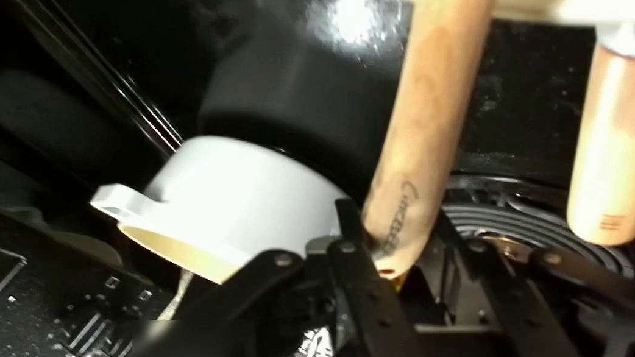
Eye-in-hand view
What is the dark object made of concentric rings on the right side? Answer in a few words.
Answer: a stove coil burner
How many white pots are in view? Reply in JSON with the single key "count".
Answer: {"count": 1}
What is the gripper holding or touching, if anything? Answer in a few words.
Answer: a wooden handle with writing on it
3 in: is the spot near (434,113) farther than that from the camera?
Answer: yes
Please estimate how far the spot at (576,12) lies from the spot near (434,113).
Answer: Best guess: 1.6 in.
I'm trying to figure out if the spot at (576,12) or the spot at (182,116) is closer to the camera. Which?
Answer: The spot at (576,12) sits closer.
